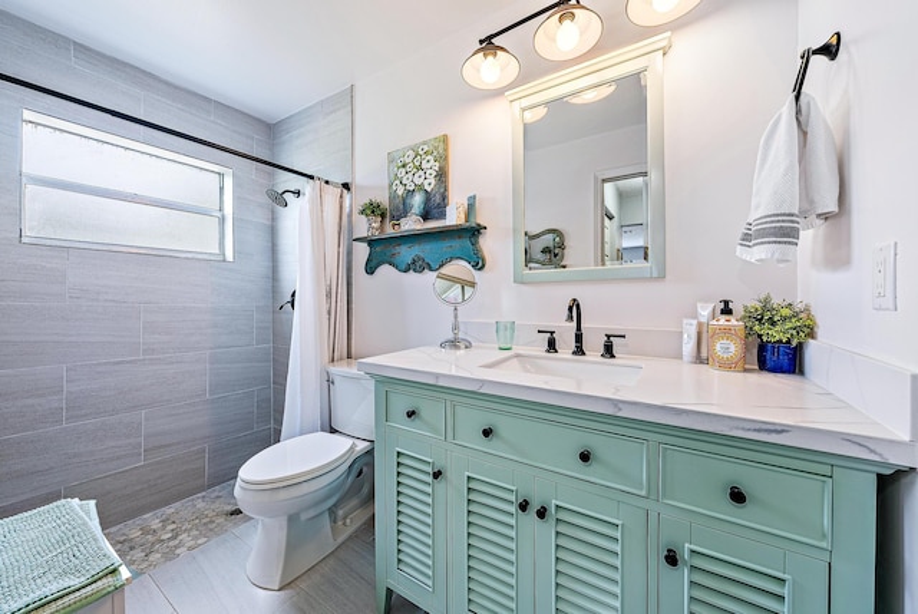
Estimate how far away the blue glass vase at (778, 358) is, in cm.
102.6
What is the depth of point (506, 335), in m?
1.534
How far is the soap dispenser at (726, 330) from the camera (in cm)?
107.3
